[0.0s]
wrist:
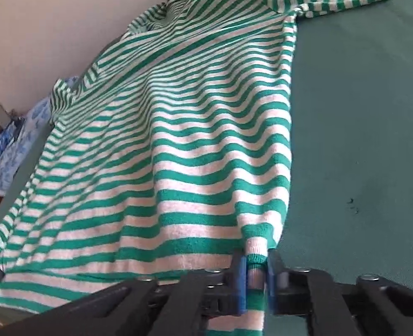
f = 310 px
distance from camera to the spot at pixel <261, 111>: 22.0 cm
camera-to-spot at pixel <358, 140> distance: 17.4 cm
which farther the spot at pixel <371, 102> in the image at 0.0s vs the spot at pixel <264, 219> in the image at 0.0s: the spot at pixel <371, 102> in the image at 0.0s
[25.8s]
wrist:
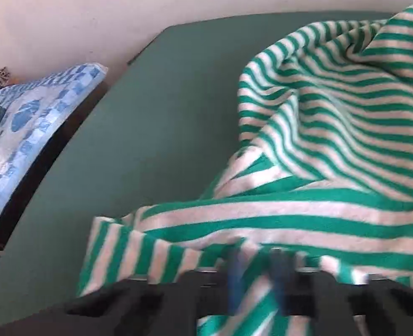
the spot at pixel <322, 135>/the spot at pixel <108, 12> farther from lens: the spot at pixel <108, 12>
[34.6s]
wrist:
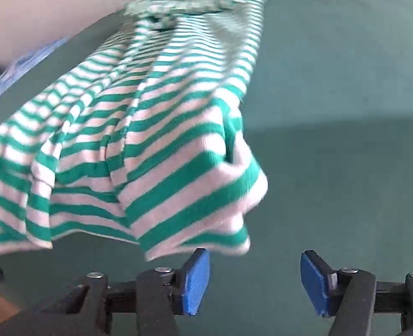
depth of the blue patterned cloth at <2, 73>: 74.2 cm
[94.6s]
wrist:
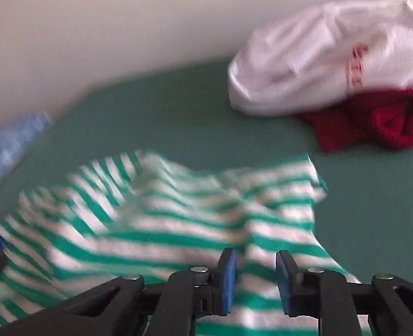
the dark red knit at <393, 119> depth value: 25.3 cm
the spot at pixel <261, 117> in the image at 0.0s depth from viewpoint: 21.7 cm
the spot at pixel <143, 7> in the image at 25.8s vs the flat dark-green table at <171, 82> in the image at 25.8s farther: the spot at pixel <143, 7> in the image at 25.8s
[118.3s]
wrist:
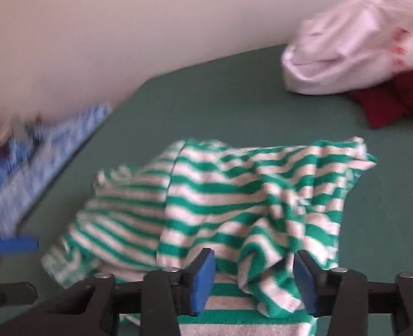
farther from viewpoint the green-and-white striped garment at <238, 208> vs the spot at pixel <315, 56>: the spot at pixel <315, 56>
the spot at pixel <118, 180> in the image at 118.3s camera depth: 28.8 cm
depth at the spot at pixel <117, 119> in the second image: 34.3 cm
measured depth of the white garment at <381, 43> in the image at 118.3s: 30.3 cm
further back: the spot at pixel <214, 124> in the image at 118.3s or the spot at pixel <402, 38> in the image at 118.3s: the spot at pixel <214, 124> in the image at 118.3s
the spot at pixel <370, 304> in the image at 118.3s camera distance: 7.8 cm
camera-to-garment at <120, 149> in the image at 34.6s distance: 14.5 cm
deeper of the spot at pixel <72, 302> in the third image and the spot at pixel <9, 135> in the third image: the spot at pixel <9, 135> in the third image
